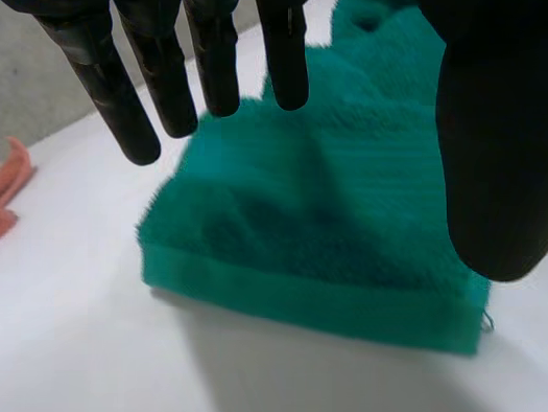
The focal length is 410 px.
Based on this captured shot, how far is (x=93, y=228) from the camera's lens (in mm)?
308

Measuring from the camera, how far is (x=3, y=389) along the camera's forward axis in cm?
19.9

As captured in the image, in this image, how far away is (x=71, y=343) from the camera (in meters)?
0.208

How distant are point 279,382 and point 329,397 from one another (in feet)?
0.065

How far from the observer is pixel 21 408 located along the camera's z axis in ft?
0.604

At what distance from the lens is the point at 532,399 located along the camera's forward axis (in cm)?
11.7

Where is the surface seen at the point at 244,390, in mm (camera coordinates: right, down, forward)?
(-11, 69, 150)

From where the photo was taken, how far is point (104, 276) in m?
0.248

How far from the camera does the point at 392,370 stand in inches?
5.38

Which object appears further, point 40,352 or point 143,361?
point 40,352

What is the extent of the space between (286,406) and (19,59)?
68.5 centimetres

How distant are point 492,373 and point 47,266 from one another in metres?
0.278

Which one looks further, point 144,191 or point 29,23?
point 29,23

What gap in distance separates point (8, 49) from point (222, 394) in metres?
0.666

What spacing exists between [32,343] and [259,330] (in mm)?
135

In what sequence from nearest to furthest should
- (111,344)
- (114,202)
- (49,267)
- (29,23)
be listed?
(111,344), (49,267), (114,202), (29,23)

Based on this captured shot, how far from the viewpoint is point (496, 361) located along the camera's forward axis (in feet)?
0.421

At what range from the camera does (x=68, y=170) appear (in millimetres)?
453

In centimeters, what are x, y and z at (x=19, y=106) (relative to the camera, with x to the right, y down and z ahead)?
(-39.2, -15.3, 65.0)

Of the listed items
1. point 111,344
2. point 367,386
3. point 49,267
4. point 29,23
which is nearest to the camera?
point 367,386

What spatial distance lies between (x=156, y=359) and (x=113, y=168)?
10.32 inches

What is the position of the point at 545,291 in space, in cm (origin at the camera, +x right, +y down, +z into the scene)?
(9.7, 3.0, 14.1)

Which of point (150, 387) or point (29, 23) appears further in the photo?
point (29, 23)
